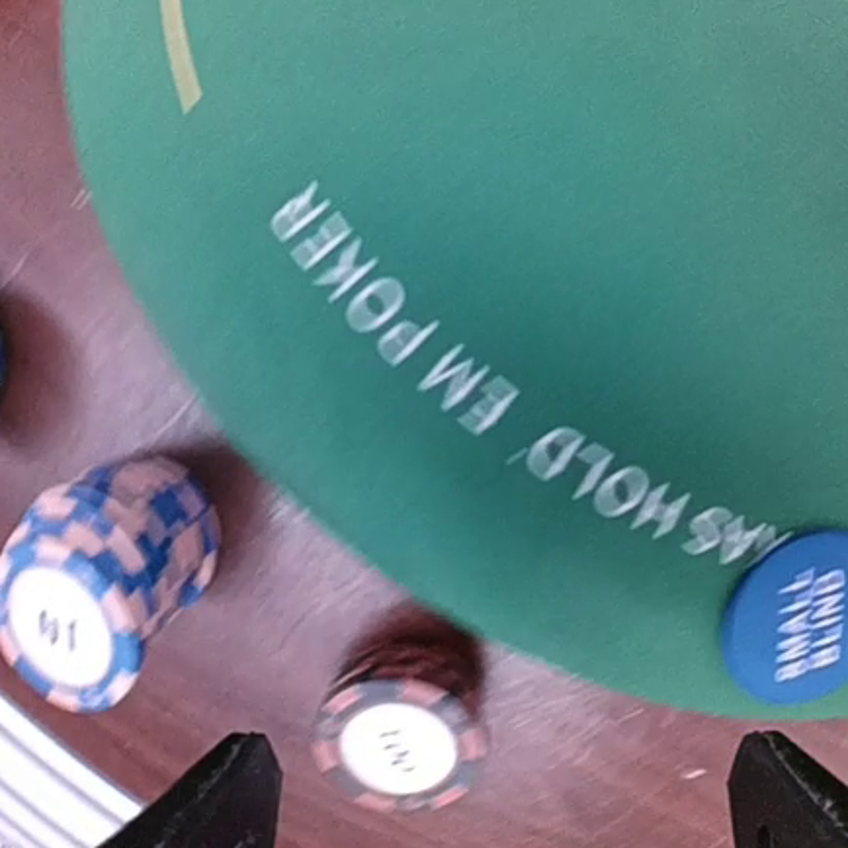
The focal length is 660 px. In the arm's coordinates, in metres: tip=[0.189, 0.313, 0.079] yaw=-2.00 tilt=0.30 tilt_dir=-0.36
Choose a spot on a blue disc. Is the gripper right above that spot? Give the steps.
Blue disc: at (807, 614)
Going straight down, the gripper lands at: (510, 619)
Error right in the picture ~ 0.077 m
Error up in the picture ~ -0.002 m
Picture right, in the arm's axes = (cos(yaw), sin(yaw)) = (cos(-2.00), sin(-2.00)) = (-0.416, -0.909)
Picture up, in the arm's axes = (-sin(yaw), cos(yaw)) = (0.909, -0.416)
Move = error right * picture right + error up * picture up = 0.077 * (-0.416, -0.909) + (-0.002) * (0.909, -0.416) = (-0.034, -0.069) m
New position = tip + move = (0.189, 0.313) + (-0.034, -0.069) = (0.155, 0.244) m
Length of the move = sqrt((-0.034)**2 + (-0.069)**2) = 0.077 m
Lined up (within 0.02 m)? 0.077 >= 0.02, so no
